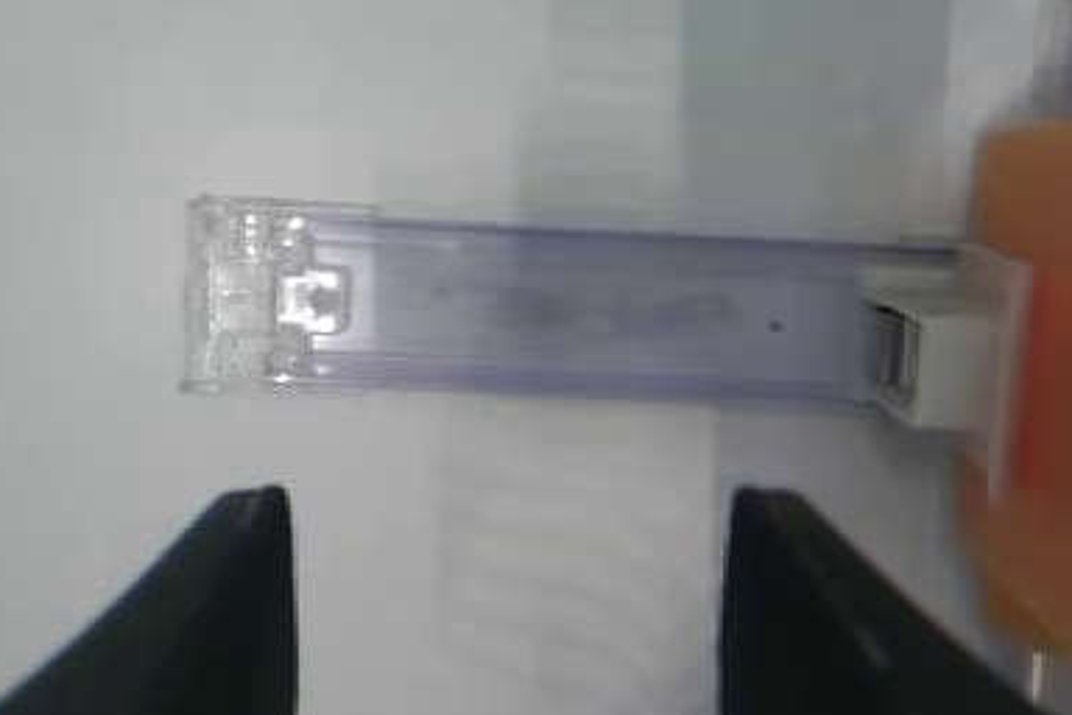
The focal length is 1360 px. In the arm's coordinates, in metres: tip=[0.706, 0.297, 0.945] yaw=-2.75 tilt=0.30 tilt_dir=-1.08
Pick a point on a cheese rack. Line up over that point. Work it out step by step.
Cheese rack: at (554, 305)
Going straight down, the gripper lands at: (521, 302)
Offset right in the picture ≈ 0.006 m
Offset up in the picture ≈ 0.000 m
Picture right, in the arm's axes = (cos(yaw), sin(yaw)) = (cos(-2.75), sin(-2.75)) = (-0.924, -0.382)
Picture up, in the arm's axes = (-sin(yaw), cos(yaw)) = (0.382, -0.924)
Move = offset right · picture right + offset up · picture up = 0.006 · (-0.924, -0.382) + 0.000 · (0.382, -0.924) = (-0.006, -0.002) m
Target = tip + move = (0.706, 0.297) + (-0.006, -0.002) = (0.700, 0.295) m
Distance to move = √((-0.006)² + (-0.002)²) = 0.006 m
Lined up to begin with (within 0.02 m)? 0.006 < 0.02, so yes
